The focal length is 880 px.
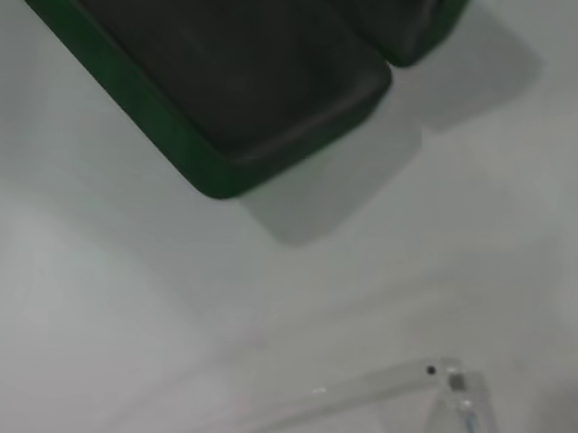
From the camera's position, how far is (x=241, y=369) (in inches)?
10.41

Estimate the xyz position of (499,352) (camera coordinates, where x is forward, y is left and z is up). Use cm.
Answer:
(27.2, -6.4, -4.1)

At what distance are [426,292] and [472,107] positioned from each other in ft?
0.22

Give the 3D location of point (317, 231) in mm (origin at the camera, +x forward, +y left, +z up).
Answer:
(281, -9, -5)

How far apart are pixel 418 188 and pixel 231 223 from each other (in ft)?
0.20

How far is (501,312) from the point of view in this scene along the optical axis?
0.28 metres

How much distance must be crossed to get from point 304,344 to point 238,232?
1.62 inches

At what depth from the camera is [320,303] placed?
273mm

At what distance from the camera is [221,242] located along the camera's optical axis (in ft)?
0.91

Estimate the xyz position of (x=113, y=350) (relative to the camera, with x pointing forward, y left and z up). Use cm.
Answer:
(26.3, 5.3, -4.1)

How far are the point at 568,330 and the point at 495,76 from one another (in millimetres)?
88

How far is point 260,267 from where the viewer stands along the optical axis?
27.6 cm

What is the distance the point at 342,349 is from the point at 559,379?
0.215 feet

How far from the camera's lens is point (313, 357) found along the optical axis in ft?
0.88

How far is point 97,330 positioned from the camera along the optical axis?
10.45 inches

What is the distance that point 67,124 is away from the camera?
0.949ft

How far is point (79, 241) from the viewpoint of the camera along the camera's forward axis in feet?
0.90

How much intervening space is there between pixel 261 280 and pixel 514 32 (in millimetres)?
124
